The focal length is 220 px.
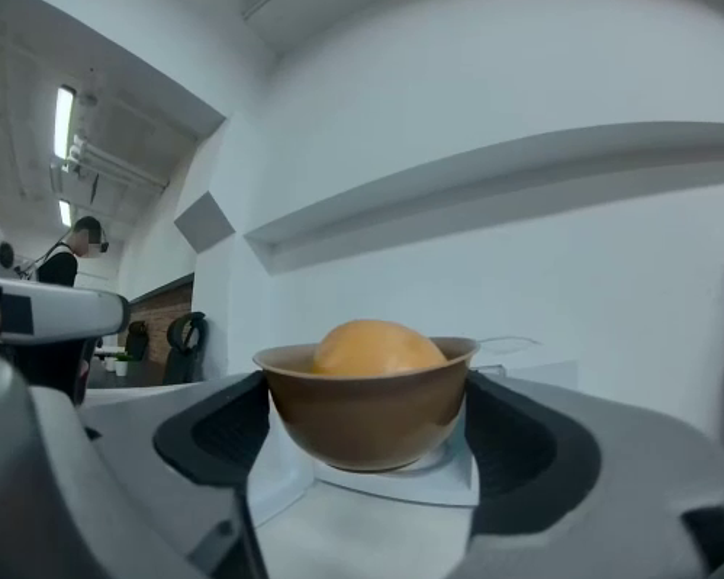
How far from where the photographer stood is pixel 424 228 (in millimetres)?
657

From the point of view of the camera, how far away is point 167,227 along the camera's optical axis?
1624 millimetres

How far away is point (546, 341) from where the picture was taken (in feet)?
1.528

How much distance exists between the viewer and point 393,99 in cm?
58.3

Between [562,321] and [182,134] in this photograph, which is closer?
[562,321]

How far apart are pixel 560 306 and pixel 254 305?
3.419ft

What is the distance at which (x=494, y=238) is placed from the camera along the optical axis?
1.829ft

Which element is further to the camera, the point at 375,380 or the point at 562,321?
the point at 562,321

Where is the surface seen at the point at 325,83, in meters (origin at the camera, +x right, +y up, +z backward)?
(-0.176, 0.979, -0.782)

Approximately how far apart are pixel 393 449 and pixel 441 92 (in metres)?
0.833

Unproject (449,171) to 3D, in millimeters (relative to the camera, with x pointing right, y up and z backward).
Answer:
(247, 328, -541)

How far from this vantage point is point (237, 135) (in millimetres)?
832

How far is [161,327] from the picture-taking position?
165.5cm

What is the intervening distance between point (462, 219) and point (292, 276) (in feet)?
2.214

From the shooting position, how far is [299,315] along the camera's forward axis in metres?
0.842

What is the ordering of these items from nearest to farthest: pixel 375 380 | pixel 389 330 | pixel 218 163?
1. pixel 375 380
2. pixel 389 330
3. pixel 218 163

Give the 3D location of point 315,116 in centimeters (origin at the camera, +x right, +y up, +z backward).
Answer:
(-20.0, 72.9, -75.8)

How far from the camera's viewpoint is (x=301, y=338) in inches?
32.38

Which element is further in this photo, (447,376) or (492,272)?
(492,272)

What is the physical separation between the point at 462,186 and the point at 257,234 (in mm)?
801

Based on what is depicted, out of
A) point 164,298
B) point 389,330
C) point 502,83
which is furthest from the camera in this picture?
point 164,298

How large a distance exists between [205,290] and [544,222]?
130.7 cm

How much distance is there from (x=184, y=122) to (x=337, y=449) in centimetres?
155.3
